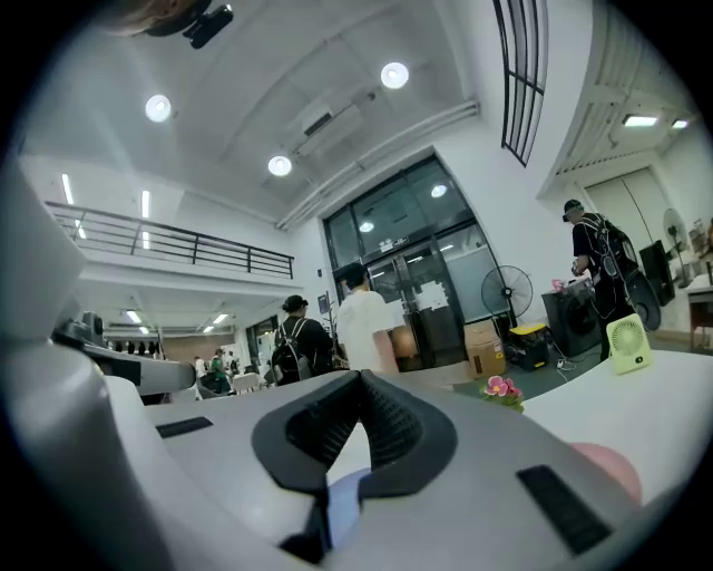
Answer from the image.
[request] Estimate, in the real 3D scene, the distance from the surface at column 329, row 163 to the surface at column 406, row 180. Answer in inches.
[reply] 93.8 inches.
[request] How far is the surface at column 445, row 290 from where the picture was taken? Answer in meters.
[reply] 3.332 meters.
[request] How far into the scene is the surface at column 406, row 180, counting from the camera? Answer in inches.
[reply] 157.2 inches.
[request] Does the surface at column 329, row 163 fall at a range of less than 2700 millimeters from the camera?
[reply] No.
